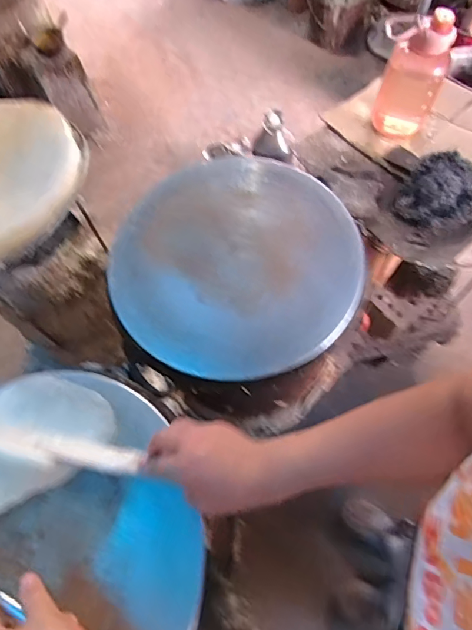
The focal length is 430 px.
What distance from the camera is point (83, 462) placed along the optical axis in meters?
0.484

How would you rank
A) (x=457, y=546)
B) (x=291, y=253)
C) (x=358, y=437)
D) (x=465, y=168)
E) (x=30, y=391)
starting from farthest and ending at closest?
(x=465, y=168)
(x=291, y=253)
(x=30, y=391)
(x=358, y=437)
(x=457, y=546)

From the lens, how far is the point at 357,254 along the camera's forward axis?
61.0 cm

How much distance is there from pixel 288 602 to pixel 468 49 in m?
2.011

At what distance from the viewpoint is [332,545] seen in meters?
1.201

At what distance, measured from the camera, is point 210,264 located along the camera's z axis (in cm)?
62.8

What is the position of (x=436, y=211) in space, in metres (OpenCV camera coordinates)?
(0.365, -0.194, 0.756)

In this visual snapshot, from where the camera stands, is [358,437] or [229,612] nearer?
[358,437]

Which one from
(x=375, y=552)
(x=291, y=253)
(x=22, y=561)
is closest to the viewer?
(x=22, y=561)

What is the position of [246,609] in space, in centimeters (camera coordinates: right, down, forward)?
(2.9, 74.6, 121.2)

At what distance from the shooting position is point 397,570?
1171 mm

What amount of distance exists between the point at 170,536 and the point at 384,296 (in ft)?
2.657

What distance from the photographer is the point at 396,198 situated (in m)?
0.786

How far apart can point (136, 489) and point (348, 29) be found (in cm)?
252.9

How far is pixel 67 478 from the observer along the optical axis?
501 millimetres

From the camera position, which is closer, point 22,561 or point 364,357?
point 22,561

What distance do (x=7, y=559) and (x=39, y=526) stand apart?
0.133 ft

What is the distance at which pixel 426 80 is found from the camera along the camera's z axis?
2.468ft

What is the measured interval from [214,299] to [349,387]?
932mm

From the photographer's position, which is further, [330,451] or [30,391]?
[30,391]

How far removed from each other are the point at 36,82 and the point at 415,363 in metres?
1.906

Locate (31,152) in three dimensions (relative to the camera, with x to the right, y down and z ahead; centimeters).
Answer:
(-35.3, -28.6, 70.9)

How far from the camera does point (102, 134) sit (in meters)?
1.955
